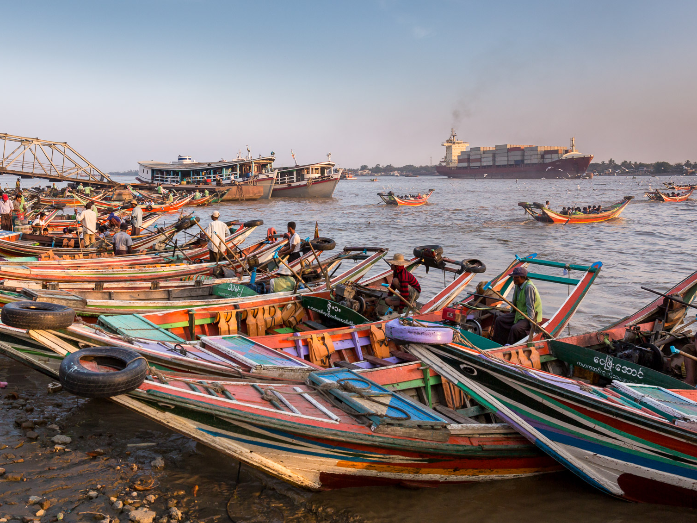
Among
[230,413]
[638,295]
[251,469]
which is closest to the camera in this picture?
[230,413]

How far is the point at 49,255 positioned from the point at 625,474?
463 inches

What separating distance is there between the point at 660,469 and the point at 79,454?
16.7ft

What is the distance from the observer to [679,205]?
49.5 m

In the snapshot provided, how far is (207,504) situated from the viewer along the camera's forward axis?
430 centimetres

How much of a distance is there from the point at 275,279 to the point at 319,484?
5.08 meters

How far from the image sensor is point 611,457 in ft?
15.9

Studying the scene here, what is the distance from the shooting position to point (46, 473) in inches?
171

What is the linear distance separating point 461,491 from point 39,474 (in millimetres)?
3739

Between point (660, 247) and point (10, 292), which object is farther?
point (660, 247)

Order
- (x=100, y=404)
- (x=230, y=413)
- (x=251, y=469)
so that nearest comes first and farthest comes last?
(x=230, y=413) < (x=251, y=469) < (x=100, y=404)

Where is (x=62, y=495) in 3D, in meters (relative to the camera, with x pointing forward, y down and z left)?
(4.09, 1.89, 2.30)

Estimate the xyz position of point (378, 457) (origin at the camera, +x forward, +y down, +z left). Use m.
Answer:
(4.40, 1.61, -0.24)

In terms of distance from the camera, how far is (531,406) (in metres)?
5.05

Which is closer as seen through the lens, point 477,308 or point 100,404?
point 100,404

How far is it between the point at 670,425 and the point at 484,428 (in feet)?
4.66

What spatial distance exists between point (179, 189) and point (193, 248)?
34.7 m

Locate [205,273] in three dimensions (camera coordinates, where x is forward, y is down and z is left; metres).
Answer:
(11.00, 0.26, 3.03)

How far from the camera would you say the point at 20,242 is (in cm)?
1397

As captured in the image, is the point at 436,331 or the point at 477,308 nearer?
the point at 436,331

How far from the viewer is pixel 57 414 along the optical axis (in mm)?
5520

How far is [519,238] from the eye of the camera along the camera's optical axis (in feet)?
91.1

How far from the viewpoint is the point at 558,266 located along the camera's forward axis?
8398mm
